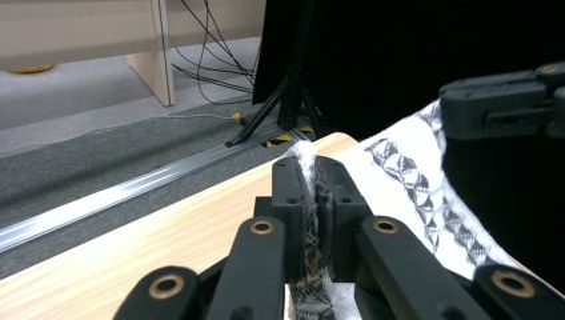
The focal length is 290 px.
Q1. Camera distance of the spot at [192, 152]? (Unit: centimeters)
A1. approx. 136.6 centimeters

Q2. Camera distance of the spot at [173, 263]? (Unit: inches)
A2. approx. 13.2 inches

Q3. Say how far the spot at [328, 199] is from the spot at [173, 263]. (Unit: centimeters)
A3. approx. 30.9 centimeters

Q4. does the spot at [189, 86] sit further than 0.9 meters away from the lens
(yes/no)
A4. yes

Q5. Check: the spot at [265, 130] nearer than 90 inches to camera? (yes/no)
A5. yes

